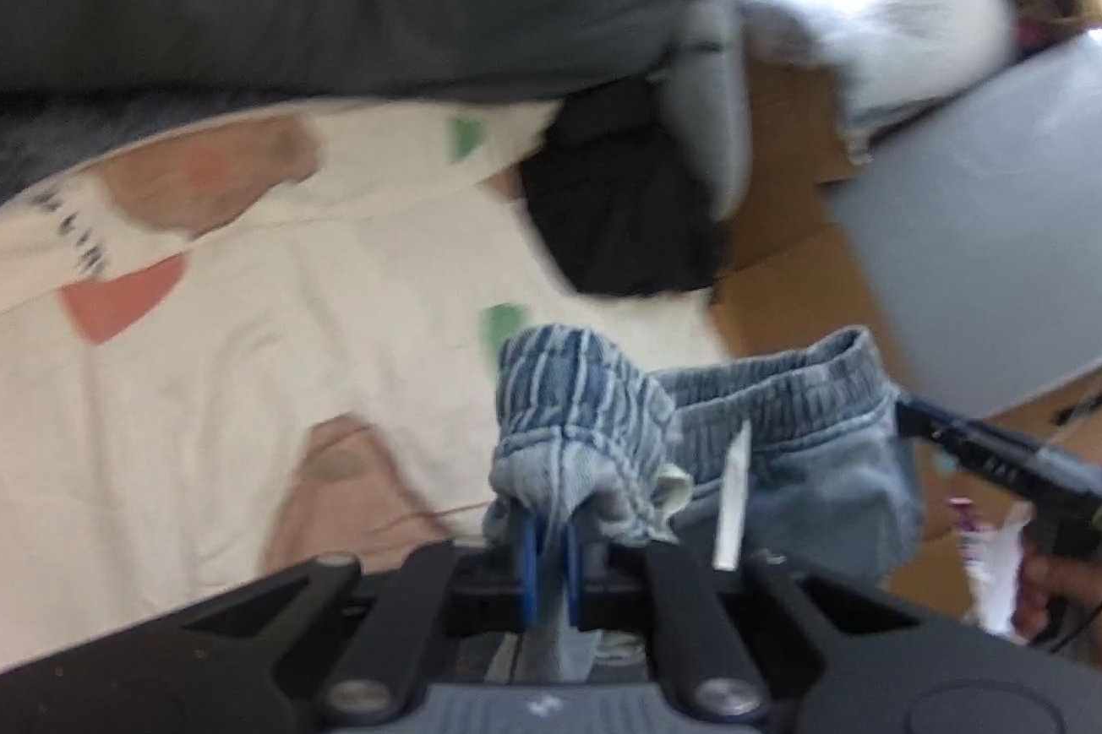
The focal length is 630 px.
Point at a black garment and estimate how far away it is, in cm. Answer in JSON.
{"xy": [618, 205], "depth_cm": 59.5}
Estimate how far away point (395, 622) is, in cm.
7.4
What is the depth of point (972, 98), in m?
0.683
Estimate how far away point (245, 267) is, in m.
0.345
